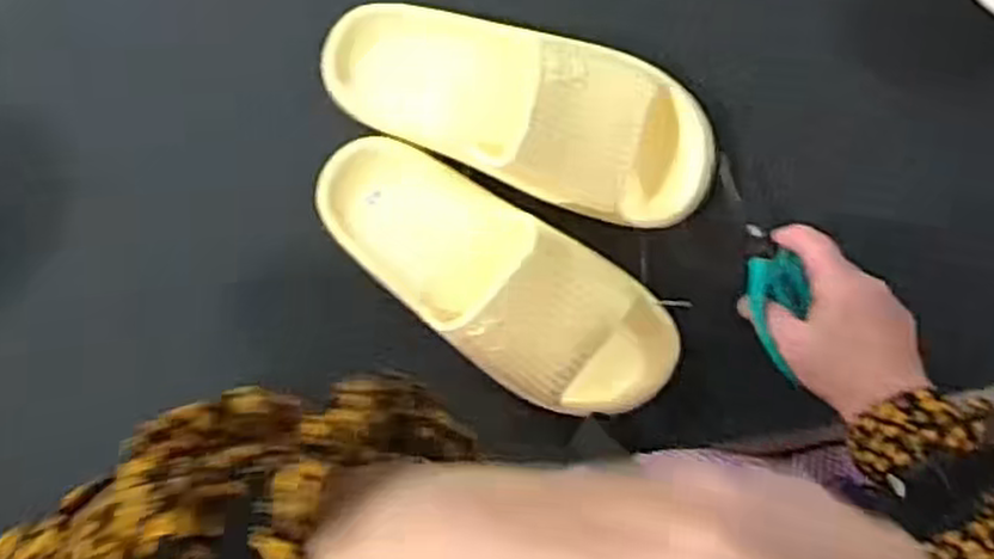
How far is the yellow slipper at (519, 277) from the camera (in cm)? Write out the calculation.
Edges: (322, 168), (659, 392)
True span across the view ≈ 27.0 cm
Span in the image = √((659 − 322)² + (392 − 168)²) = 405 px
Focal length ≈ 880 px
Distance from the camera = focal length × true span / span in the image = 880 × 27.0 / 405 = 58.7 cm
